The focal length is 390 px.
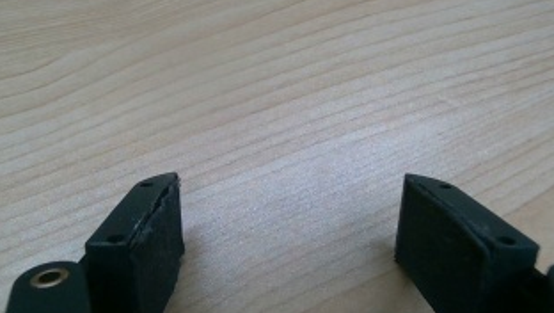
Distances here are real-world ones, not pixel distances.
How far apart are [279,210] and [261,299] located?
2.6cm

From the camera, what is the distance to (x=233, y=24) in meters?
0.16

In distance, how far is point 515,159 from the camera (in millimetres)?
128

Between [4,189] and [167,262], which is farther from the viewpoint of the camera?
[4,189]

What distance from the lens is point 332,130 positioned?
13.0 centimetres

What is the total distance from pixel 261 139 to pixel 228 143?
0.01 meters

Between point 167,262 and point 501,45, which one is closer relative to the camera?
point 167,262

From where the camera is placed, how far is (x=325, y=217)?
112mm

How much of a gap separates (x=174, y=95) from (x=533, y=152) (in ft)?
0.40

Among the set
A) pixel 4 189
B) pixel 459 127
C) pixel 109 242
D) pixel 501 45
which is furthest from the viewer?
pixel 501 45

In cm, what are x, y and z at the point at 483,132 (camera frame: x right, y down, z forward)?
(6.9, -0.8, 13.3)

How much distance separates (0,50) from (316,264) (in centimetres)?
14.2

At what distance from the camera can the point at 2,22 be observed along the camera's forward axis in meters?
0.15

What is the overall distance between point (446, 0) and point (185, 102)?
0.12m

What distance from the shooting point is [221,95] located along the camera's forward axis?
0.14 metres

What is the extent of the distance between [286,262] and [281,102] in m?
0.06

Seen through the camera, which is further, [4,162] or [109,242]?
[4,162]

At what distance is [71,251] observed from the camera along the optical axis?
10.2 centimetres

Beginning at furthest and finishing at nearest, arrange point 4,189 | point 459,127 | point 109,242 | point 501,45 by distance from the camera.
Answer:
1. point 501,45
2. point 459,127
3. point 4,189
4. point 109,242

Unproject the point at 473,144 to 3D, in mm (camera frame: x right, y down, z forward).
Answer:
(64, -4, 130)

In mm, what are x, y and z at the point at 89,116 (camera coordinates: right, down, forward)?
(-64, -14, 128)

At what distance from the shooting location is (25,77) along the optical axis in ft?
0.45

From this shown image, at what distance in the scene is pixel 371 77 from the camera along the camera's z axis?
145 millimetres
